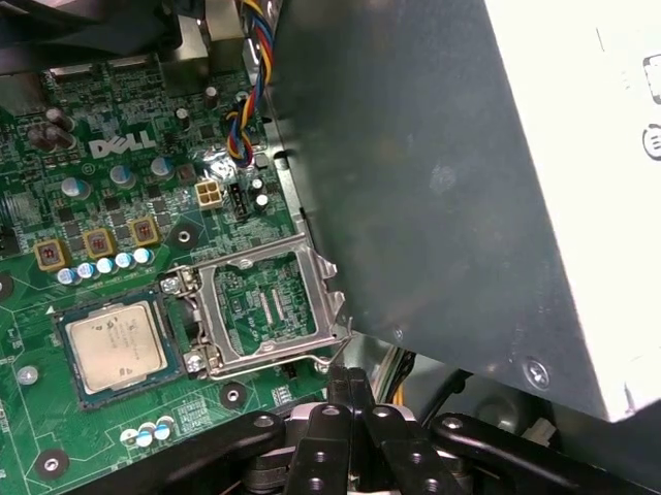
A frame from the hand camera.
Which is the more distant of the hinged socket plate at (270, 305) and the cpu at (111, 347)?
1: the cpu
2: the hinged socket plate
2: the hinged socket plate
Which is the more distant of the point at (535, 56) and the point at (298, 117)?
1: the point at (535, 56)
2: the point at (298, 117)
2: the point at (298, 117)
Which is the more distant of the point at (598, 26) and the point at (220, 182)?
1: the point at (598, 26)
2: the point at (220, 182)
2: the point at (220, 182)
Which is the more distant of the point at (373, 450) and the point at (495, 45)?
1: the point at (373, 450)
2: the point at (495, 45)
1: the point at (373, 450)
